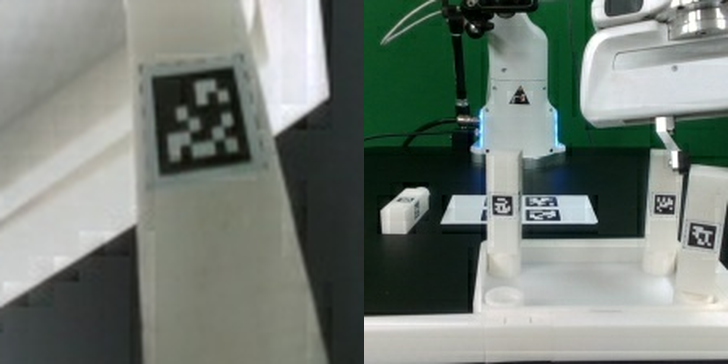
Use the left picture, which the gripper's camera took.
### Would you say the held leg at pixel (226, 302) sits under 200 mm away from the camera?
yes

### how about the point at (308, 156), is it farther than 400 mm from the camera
no

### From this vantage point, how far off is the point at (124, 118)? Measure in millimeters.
189 mm

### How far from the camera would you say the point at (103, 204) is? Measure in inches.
7.9 in

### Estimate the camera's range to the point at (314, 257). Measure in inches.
10.5 in

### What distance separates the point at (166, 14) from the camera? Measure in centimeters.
11.3 cm

